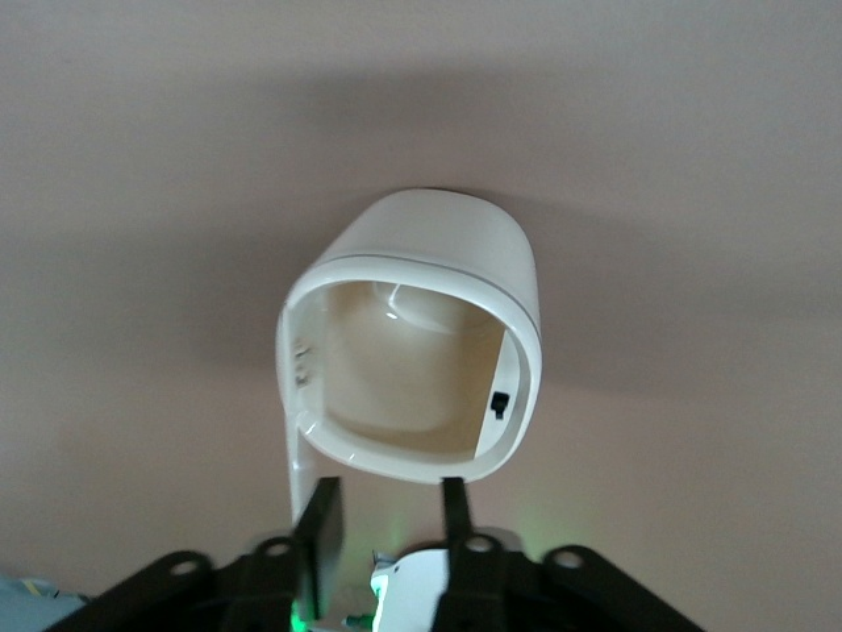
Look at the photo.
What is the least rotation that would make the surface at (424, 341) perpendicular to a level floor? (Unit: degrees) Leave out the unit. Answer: 28
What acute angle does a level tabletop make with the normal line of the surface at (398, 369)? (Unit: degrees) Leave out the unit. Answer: 1
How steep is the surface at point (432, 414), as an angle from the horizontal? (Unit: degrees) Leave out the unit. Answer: 84
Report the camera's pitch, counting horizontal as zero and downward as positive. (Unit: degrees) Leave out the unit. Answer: 56
